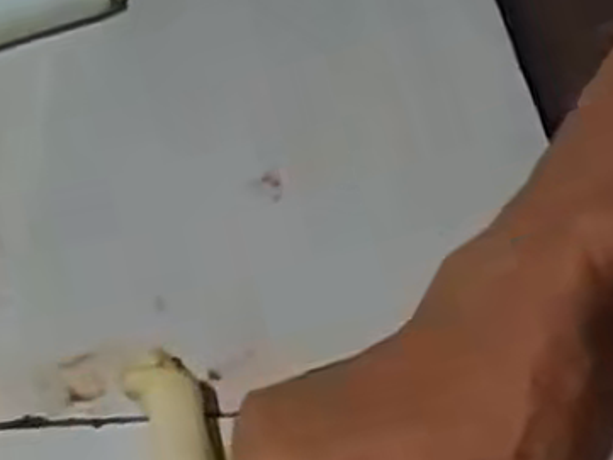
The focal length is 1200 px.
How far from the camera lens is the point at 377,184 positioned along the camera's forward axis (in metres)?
0.567

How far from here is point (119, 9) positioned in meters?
0.530

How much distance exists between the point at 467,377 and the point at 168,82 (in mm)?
257

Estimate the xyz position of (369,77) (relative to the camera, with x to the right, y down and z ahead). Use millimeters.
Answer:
(27, -71, 571)

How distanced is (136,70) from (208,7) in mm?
49

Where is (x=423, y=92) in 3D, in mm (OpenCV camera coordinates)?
(52, -64, 577)

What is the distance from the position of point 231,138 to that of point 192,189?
30 millimetres

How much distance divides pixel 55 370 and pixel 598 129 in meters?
0.187

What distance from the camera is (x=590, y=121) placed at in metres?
0.380

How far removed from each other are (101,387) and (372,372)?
107 mm

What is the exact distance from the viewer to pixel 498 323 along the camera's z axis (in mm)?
336

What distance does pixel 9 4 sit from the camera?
1.644 feet

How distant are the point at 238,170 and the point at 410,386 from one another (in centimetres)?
24.2

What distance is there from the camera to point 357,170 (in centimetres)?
56.7

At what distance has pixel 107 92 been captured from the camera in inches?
20.67

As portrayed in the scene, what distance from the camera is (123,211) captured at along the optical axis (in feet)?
1.734

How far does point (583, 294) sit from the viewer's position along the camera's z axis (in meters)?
0.334

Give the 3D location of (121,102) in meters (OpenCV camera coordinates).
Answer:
(-0.082, -0.057, 0.528)
